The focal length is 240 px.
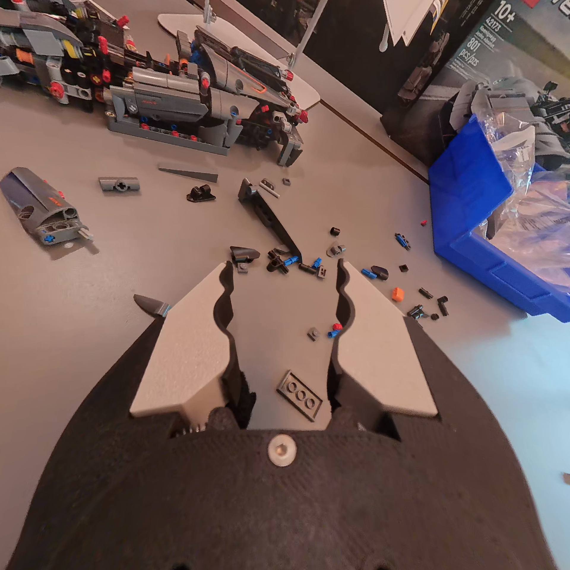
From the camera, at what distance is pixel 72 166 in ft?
0.568

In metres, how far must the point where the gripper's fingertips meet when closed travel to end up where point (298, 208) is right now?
0.124

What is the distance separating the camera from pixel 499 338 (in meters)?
0.293

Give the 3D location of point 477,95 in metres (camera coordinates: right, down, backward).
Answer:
(0.323, -0.318, -0.401)

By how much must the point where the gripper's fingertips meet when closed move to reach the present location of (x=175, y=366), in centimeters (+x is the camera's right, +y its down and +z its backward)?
(-3.3, 3.9, 8.2)

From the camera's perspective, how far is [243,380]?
14.9 cm

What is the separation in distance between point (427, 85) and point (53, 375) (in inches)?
24.02

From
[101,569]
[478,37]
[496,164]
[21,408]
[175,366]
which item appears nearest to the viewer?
[101,569]

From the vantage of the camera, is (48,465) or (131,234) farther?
(131,234)

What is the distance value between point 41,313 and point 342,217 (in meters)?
0.268

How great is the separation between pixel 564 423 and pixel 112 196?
19.29 inches

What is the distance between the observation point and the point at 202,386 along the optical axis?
0.214ft

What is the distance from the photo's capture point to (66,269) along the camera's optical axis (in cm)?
14.0

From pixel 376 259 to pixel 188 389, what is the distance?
0.815ft

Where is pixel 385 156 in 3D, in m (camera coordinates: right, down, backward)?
(0.181, -0.230, -0.430)

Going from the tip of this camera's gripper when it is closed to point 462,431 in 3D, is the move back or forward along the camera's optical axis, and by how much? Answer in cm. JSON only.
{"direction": "back", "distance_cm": 9.6}

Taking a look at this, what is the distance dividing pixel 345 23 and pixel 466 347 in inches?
43.06

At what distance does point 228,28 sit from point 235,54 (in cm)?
28.2

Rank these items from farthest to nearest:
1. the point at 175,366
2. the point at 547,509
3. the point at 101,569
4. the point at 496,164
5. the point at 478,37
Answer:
the point at 478,37
the point at 496,164
the point at 547,509
the point at 175,366
the point at 101,569

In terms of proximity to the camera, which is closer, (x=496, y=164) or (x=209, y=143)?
(x=209, y=143)

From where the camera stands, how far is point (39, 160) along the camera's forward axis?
0.165m

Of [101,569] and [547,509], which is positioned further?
[547,509]

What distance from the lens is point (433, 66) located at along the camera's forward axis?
410 mm

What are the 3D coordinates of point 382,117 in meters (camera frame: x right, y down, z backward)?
(0.208, -0.359, -0.511)

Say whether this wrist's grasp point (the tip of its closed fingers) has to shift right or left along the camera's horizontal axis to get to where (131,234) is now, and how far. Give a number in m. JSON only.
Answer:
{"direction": "left", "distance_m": 0.108}

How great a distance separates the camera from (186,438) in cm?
5.1

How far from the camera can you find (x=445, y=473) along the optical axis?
49mm
